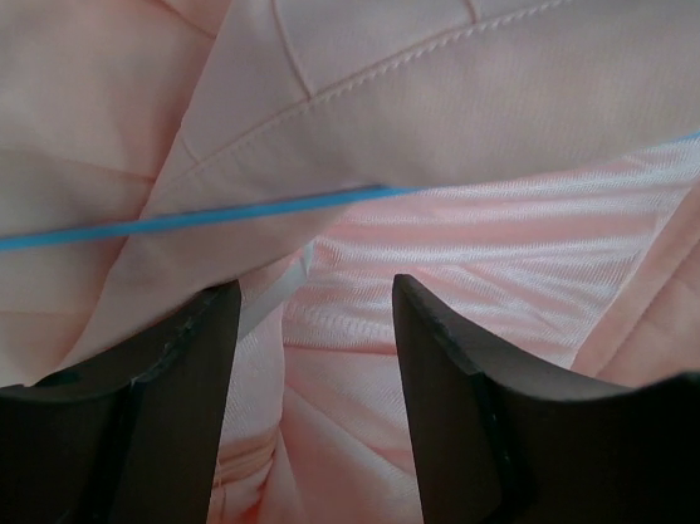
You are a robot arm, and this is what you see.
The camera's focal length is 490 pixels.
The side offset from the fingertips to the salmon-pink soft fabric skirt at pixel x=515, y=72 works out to 45 mm to the right.
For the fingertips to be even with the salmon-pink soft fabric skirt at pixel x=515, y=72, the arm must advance 15 mm.
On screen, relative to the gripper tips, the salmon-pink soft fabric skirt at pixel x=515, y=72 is higher.
